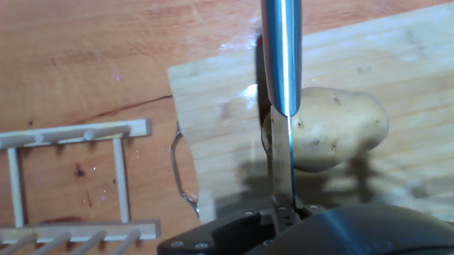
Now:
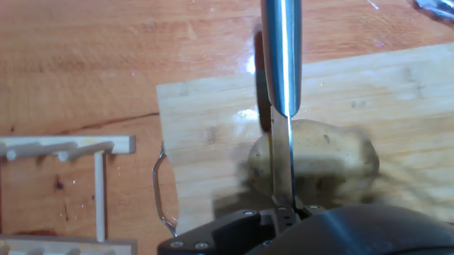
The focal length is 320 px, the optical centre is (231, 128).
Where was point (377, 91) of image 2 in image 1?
[381, 55]
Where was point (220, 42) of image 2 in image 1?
[224, 21]
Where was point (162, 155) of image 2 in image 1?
[178, 134]
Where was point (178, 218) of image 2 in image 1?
[198, 193]
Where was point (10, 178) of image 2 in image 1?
[32, 170]
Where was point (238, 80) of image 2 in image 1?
[245, 56]
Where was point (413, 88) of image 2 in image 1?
[415, 49]
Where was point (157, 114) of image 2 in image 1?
[170, 96]
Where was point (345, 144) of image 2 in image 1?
[355, 105]
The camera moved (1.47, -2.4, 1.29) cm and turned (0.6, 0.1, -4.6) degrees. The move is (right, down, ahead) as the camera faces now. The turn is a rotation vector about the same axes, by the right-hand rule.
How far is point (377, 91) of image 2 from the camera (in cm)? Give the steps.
In image 1: (381, 55)
Lens distortion: small
Without the rotation = (381, 55) rotated by (-0.6, -0.1, 4.6) degrees = (385, 71)
Disparity in y = 71 − 91 = -20 px
Pixels from centre = 71 − 128 = -57 px
Depth = (focal length × move down − pixels from centre × move ahead) ÷ disparity = (320 × (-2.4) − (-57) × 1.29) ÷ (-20) = (-768 − (-73.53)) ÷ (-20) = -694.47 ÷ (-20) = 34.7 cm
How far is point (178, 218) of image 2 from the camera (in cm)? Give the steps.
In image 1: (198, 193)
Lens distortion: small
Without the rotation = (198, 193) rotated by (-0.6, -0.1, 4.6) degrees = (192, 194)
Disparity in y = 194 − 218 = -24 px
Pixels from centre = 194 − 128 = 66 px
Depth = (focal length × move down − pixels from centre × move ahead) ÷ disparity = (320 × (-2.4) − 66 × 1.29) ÷ (-24) = (-768 − 85.14) ÷ (-24) = -853.14 ÷ (-24) = 35.5 cm
